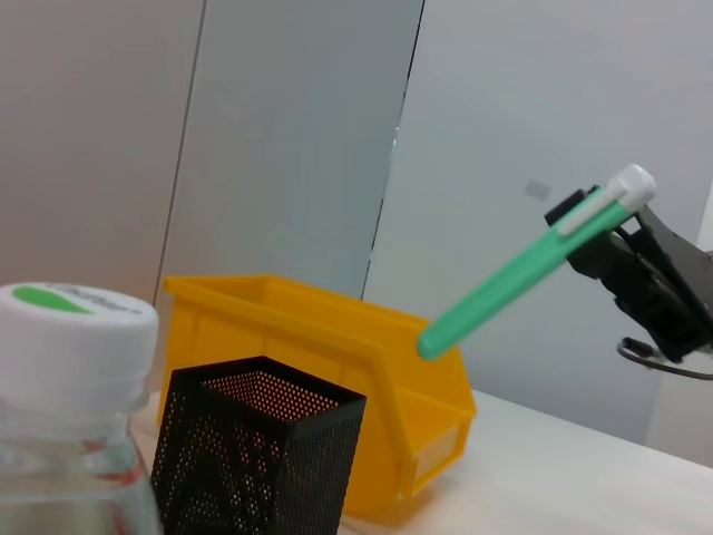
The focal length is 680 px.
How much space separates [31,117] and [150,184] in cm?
11.9

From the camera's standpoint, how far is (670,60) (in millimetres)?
850

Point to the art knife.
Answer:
[520,262]

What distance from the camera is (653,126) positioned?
0.86 m

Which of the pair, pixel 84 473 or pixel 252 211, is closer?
pixel 84 473

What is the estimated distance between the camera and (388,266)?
0.96m

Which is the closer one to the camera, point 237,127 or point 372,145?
point 237,127

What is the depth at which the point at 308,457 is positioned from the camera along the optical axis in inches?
12.23

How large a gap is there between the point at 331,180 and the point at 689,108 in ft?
1.49

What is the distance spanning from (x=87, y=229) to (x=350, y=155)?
0.40 meters

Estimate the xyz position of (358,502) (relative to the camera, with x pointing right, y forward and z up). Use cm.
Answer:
(0.6, 44.6, -15.2)

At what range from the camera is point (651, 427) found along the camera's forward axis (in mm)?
892

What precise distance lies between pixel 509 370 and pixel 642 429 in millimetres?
181

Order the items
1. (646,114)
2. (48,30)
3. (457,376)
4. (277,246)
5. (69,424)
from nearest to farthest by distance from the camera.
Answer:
(69,424)
(48,30)
(457,376)
(277,246)
(646,114)

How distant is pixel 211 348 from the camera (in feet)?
1.62

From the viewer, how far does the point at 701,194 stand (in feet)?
2.80

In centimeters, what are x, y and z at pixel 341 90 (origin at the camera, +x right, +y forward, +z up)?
(-0.9, 78.2, 20.7)

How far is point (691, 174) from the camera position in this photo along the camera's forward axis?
85.4 centimetres
